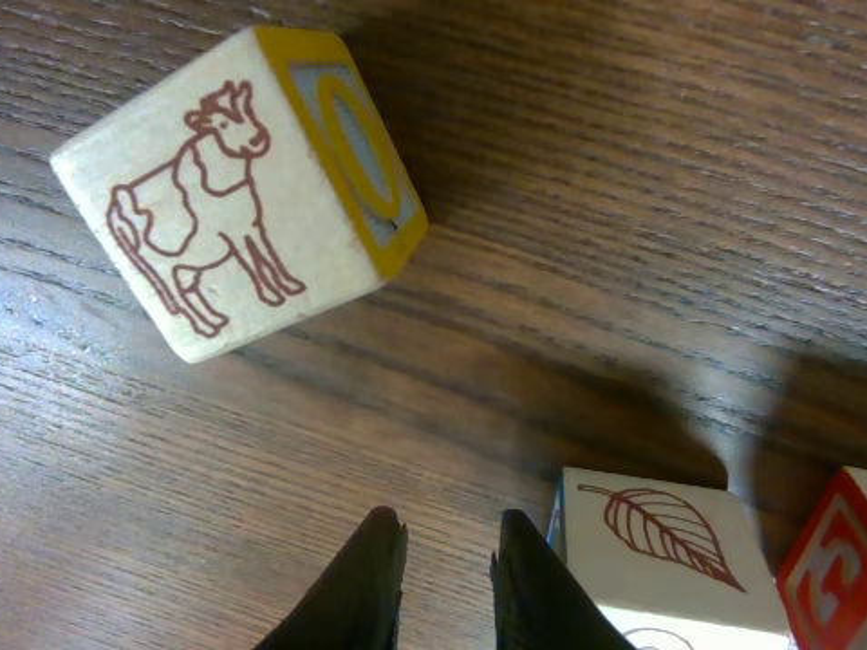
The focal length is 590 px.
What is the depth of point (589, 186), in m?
0.087
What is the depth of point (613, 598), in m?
0.081
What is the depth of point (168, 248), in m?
0.067
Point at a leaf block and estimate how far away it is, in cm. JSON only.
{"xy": [658, 531], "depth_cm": 9.3}
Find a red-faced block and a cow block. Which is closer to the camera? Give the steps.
Red-faced block: at (858, 578), depth ≈ 8.9 cm
Cow block: at (206, 199), depth ≈ 6.4 cm
Compare the depths: 6.4 < 8.9
Closer to the camera: cow block
